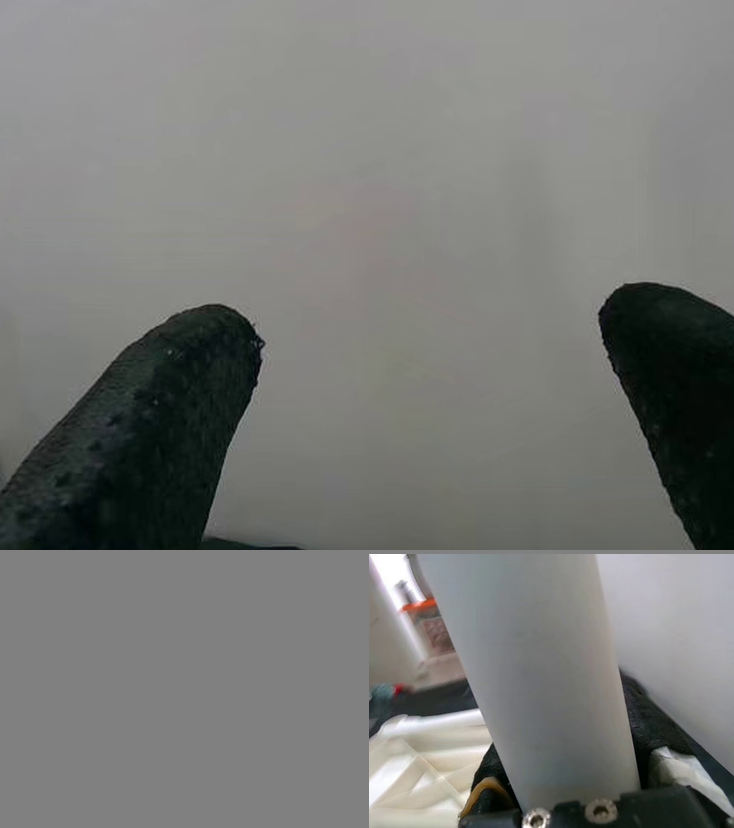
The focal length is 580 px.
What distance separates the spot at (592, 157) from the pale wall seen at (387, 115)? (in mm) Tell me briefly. It's about 172 mm.
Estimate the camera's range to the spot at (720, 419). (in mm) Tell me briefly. The camera is 71 mm from the spot at (720, 419).
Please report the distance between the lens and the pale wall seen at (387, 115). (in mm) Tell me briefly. Approximately 492 mm.
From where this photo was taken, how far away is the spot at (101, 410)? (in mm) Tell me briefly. Roughly 67 mm.
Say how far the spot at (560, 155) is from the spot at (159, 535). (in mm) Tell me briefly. Roughly 440 mm.
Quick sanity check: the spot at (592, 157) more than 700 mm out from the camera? no
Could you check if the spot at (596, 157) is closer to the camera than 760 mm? yes
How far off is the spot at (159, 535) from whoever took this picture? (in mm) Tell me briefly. The spot at (159, 535) sits about 67 mm away.
